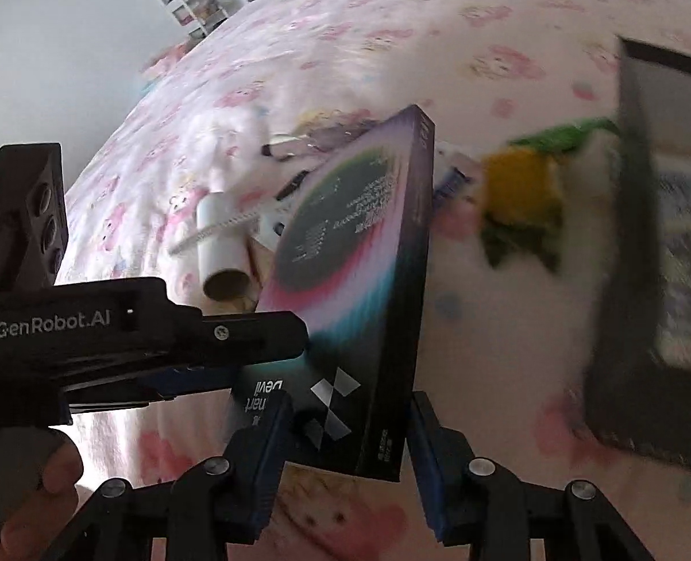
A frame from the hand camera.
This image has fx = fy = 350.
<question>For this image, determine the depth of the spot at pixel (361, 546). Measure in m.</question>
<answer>0.164</answer>
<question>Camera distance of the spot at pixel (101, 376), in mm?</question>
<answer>90</answer>
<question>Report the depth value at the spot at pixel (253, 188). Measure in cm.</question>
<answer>34.7</answer>
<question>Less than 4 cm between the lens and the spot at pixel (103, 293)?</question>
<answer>No.</answer>
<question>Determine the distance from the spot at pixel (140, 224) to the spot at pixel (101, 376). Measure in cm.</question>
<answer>37.3</answer>
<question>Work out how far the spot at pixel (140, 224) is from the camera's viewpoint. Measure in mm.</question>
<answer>397</answer>
